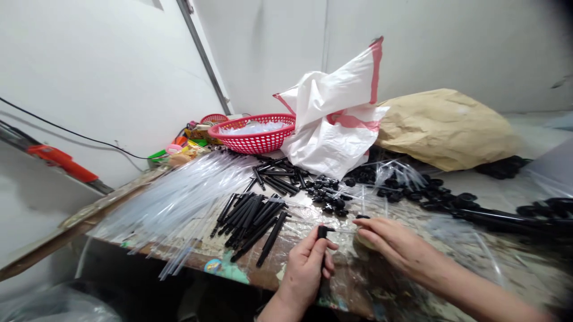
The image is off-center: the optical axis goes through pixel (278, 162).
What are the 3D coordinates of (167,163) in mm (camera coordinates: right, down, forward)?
(-450, 6, 579)

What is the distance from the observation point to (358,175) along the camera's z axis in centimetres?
47.0

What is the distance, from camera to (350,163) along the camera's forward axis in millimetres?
446

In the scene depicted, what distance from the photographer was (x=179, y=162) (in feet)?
1.877

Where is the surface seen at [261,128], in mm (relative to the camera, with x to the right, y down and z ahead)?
(-84, -235, 733)

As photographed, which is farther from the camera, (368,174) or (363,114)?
(363,114)

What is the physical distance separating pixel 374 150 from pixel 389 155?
0.065 metres

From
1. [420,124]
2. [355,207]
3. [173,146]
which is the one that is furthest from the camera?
[173,146]

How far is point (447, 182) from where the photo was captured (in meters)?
0.395

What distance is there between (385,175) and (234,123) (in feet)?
2.572

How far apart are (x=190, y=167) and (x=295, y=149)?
0.422 m

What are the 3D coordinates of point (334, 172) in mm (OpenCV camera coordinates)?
(175, 41, 442)

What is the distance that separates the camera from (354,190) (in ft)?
1.323

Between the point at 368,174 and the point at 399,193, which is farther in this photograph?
the point at 368,174

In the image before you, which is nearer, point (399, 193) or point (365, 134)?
point (399, 193)

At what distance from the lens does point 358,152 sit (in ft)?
1.435

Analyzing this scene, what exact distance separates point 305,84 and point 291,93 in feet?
0.210

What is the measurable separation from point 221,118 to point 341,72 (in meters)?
0.764

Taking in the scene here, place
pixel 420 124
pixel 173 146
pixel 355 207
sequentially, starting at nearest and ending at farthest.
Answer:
1. pixel 355 207
2. pixel 420 124
3. pixel 173 146

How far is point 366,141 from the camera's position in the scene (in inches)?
17.62

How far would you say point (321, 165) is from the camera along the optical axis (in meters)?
0.464

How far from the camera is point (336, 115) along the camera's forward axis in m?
0.551

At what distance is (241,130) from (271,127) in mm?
151
